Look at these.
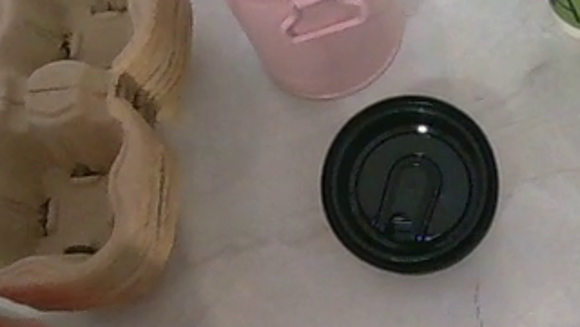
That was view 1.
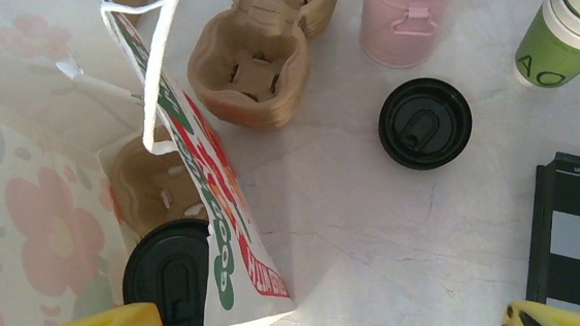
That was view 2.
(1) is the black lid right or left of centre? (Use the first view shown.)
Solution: right
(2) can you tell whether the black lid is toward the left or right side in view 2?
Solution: right
